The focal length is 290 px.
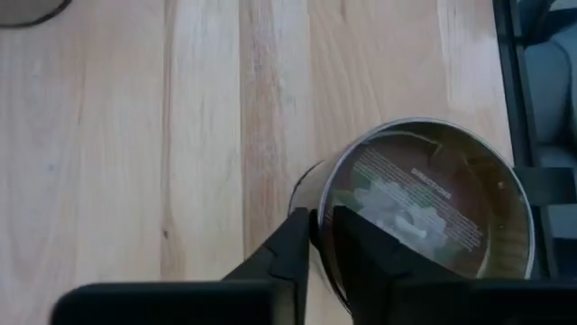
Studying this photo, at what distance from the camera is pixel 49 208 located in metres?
0.167

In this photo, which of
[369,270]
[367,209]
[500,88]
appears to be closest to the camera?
[369,270]

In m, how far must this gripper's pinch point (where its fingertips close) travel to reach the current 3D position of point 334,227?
0.010

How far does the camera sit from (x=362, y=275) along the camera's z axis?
74 mm

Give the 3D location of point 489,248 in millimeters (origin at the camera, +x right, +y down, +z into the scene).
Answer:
(78, 32, 113)

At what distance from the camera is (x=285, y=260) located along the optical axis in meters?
0.066

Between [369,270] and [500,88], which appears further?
[500,88]

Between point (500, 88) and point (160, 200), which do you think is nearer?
point (160, 200)

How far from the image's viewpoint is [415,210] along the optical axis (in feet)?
0.371

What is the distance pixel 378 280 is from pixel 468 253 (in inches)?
2.74

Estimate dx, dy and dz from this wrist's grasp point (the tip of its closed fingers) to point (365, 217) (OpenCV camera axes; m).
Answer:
(0.019, 0.001, 0.003)

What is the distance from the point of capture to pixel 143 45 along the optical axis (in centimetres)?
18.4

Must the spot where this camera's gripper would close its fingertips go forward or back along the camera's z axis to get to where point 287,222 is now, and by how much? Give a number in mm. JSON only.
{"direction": "back", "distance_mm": 20}

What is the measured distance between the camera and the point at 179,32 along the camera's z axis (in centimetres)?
18.8

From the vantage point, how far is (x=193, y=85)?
0.185m

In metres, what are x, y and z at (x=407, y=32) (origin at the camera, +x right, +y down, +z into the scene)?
(0.082, -0.094, 0.206)

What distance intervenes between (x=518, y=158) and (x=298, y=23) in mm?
180

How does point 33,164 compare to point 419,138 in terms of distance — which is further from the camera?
point 33,164

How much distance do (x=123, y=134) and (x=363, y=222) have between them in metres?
0.156

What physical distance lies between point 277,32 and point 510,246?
0.568 ft

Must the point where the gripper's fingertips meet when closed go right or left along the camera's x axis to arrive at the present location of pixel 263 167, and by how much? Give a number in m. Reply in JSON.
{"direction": "left", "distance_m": 0.027}

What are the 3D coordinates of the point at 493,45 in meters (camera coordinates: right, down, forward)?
(0.149, -0.088, 0.212)

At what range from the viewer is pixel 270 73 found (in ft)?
0.627

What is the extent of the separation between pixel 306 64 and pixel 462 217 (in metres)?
0.132

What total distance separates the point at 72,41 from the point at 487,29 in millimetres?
284

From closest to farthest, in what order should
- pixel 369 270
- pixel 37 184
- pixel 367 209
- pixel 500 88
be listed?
pixel 369 270, pixel 367 209, pixel 37 184, pixel 500 88

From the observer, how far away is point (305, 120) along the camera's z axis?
190 mm
